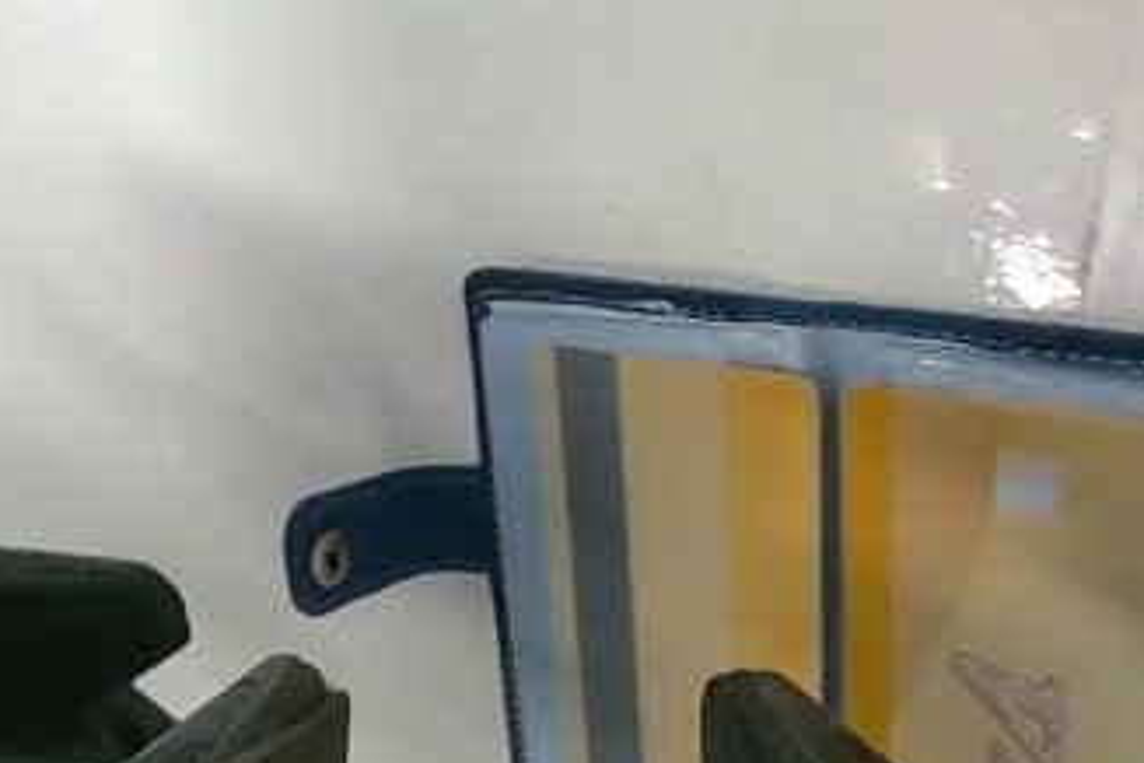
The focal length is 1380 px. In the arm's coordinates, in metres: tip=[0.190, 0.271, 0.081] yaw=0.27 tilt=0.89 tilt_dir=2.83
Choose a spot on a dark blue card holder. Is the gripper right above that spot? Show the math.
Dark blue card holder: pixel (383, 530)
Going straight down, the gripper lands at: (851, 522)
Gap right in the image ~ -0.089 m
Gap up in the image ~ -0.027 m
Image right, in the arm's axes = (cos(yaw), sin(yaw)) = (cos(0.27), sin(0.27)) = (0.964, 0.267)
Image up, in the arm's axes = (-sin(yaw), cos(yaw)) = (-0.267, 0.964)
Move = gap right * image right + gap up * image up = -0.089 * (0.964, 0.267) + (-0.027) * (-0.267, 0.964) = (-0.079, -0.050) m
New position = tip + move = (0.190, 0.271) + (-0.079, -0.050) = (0.111, 0.221) m
Length of the move = sqrt((-0.079)**2 + (-0.050)**2) = 0.093 m
Lined up (within 0.02 m)? 0.093 >= 0.02, so no
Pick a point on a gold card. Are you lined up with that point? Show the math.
Gold card: pixel (1051, 565)
Going straight down, the gripper lands at: (851, 522)
Gap right in the image ~ 0.029 m
Gap up in the image ~ 0.003 m
Image right, in the arm's axes = (cos(yaw), sin(yaw)) = (cos(0.27), sin(0.27)) = (0.964, 0.267)
Image up, in the arm's axes = (-sin(yaw), cos(yaw)) = (-0.267, 0.964)
Move = gap right * image right + gap up * image up = 0.029 * (0.964, 0.267) + 0.003 * (-0.267, 0.964) = (0.027, 0.011) m
New position = tip + move = (0.190, 0.271) + (0.027, 0.011) = (0.217, 0.282) m
Length of the move = sqrt(0.027**2 + 0.011**2) = 0.029 m
Lined up (within 0.02 m)? 0.029 >= 0.02, so no
